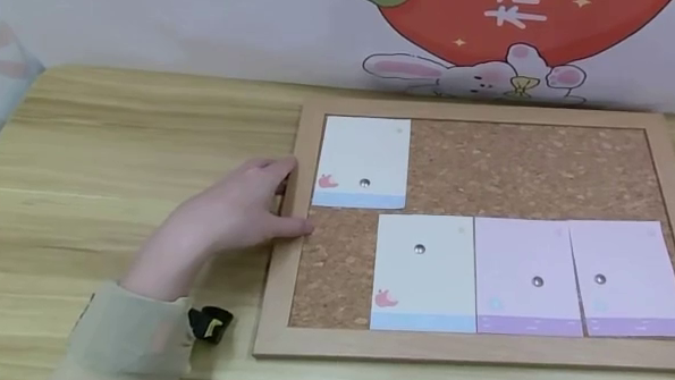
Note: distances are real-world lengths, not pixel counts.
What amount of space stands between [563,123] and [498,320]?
0.843 feet

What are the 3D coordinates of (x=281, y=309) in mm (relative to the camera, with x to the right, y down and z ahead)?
(-45, 111, 468)

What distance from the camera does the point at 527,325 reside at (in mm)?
438

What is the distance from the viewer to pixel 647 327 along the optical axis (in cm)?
42.4

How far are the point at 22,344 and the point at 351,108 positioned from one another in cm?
37.8

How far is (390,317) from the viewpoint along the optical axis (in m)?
0.46

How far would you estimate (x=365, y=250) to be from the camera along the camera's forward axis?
0.49 meters

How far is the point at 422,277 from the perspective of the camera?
0.47 metres

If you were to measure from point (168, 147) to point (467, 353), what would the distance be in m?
0.38

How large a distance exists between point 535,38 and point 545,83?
6.7 cm

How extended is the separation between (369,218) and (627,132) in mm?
300

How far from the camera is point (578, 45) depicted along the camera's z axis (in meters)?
0.48

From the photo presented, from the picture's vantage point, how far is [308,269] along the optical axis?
19.21 inches

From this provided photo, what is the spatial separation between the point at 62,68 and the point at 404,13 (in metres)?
0.42

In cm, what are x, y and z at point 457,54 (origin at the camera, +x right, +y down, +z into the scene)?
(11.8, -15.0, 51.3)

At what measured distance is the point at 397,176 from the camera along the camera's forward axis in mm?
532

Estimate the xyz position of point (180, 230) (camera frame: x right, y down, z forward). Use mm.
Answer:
(-108, 31, 400)

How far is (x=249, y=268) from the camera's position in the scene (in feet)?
1.68
